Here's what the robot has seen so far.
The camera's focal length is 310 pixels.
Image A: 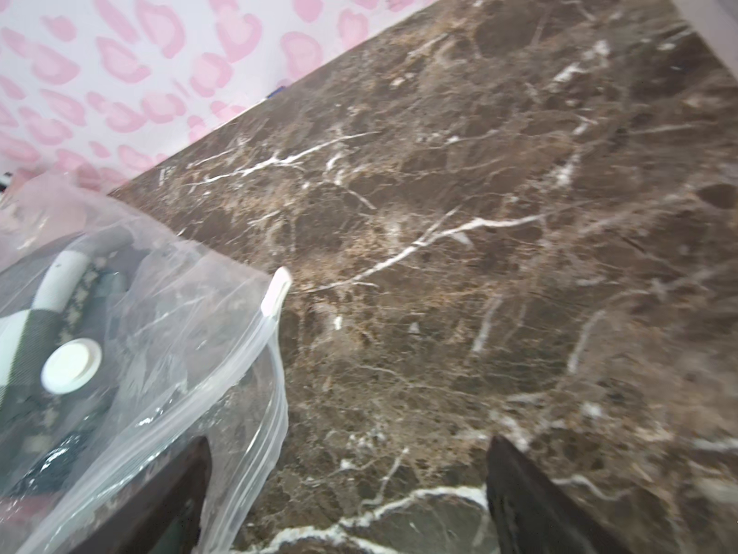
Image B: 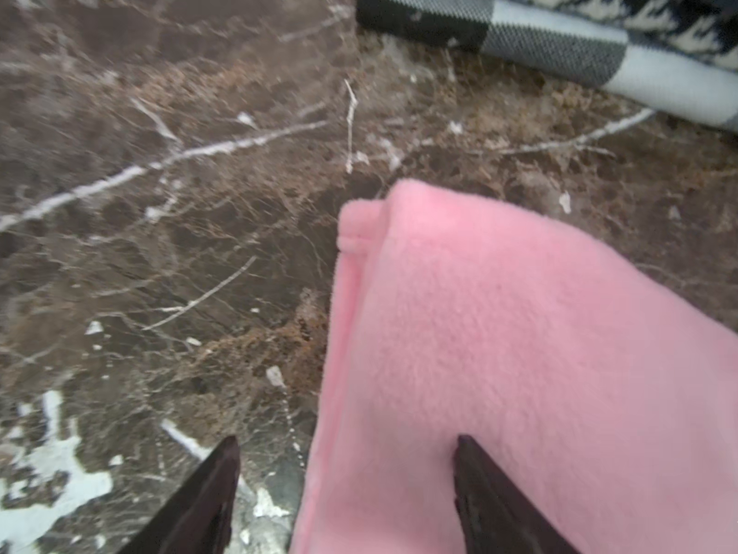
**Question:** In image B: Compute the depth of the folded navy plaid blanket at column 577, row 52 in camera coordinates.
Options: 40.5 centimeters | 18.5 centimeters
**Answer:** 18.5 centimeters

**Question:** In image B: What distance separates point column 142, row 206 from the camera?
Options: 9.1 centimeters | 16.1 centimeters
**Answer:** 16.1 centimeters

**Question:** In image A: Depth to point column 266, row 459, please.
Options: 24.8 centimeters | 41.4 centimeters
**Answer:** 24.8 centimeters

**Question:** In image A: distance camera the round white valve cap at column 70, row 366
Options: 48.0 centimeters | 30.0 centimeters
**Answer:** 30.0 centimeters

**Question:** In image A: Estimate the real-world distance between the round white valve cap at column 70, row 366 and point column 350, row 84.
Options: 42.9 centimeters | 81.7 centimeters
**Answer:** 42.9 centimeters

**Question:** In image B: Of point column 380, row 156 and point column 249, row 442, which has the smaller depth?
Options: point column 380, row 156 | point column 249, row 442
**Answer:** point column 249, row 442

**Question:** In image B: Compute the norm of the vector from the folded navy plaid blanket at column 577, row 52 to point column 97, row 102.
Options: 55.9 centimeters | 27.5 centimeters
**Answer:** 27.5 centimeters

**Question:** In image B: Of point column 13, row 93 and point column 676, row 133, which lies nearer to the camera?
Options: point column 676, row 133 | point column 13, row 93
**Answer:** point column 13, row 93

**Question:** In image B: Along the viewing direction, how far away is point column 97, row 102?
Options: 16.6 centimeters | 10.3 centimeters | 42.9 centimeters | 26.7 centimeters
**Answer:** 16.6 centimeters

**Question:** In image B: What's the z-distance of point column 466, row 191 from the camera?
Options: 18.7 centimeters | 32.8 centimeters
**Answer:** 18.7 centimeters

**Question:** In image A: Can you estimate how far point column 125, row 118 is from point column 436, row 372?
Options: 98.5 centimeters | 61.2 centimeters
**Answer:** 61.2 centimeters

